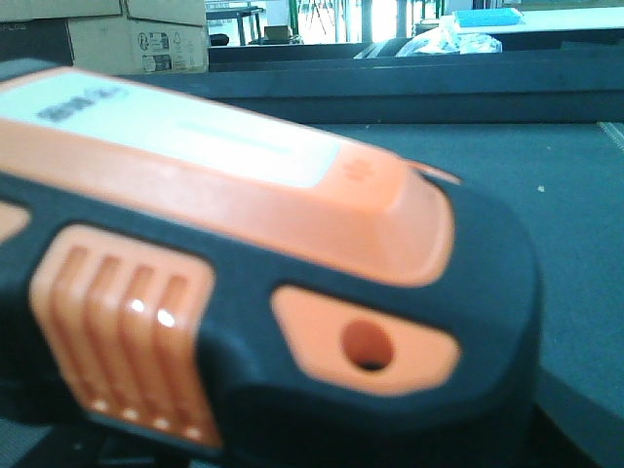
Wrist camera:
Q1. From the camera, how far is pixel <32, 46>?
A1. Roughly 32.3 in from the viewpoint.

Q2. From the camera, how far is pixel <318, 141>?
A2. Roughly 3.3 in from the viewpoint.

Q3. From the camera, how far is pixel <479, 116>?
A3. Roughly 26.4 in from the viewpoint.

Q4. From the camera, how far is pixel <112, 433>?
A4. Roughly 2.8 in from the viewpoint.

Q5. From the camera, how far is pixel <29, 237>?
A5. Roughly 2.4 in from the viewpoint.

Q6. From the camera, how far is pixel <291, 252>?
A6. Roughly 2.5 in from the viewpoint.

